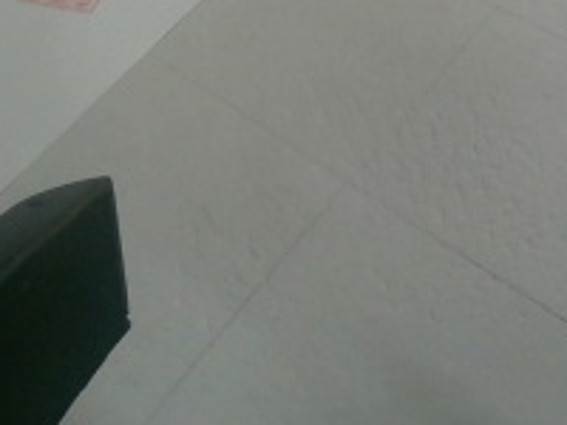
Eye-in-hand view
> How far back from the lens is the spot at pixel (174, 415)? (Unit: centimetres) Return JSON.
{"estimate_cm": 17.6}
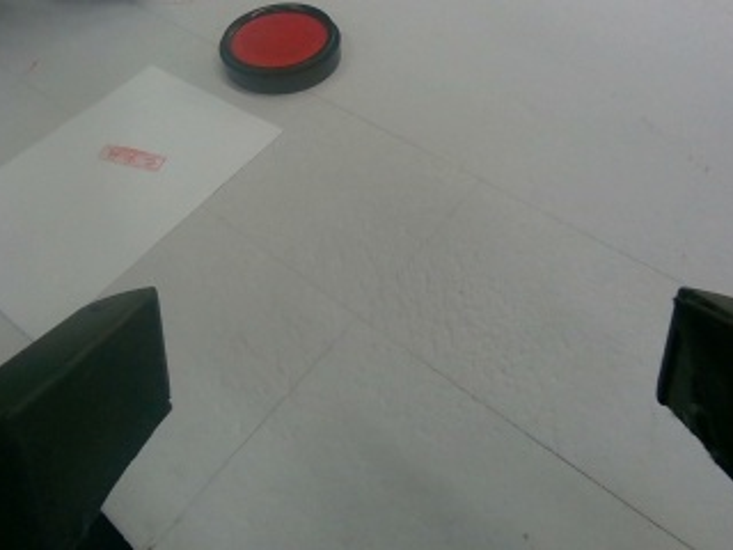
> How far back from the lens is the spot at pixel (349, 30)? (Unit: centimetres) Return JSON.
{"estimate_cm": 30.5}
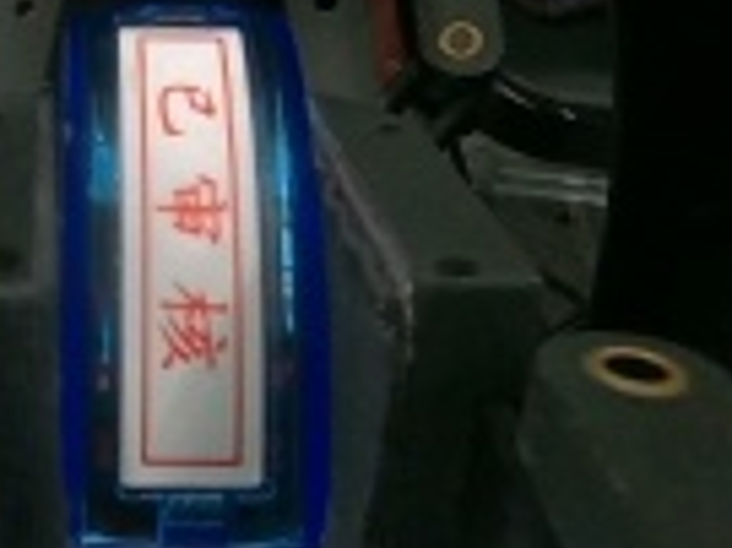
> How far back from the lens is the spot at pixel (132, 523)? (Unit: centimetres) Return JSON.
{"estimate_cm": 10.7}
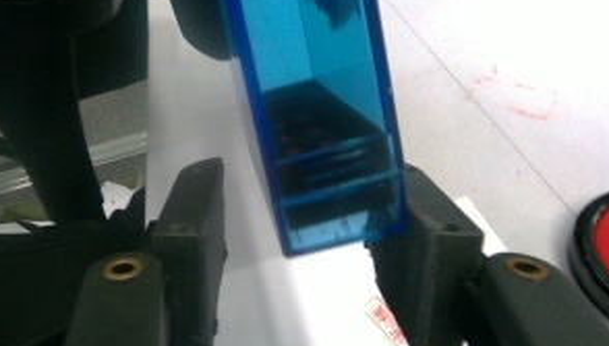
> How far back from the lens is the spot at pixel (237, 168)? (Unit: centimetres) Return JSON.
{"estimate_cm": 25.9}
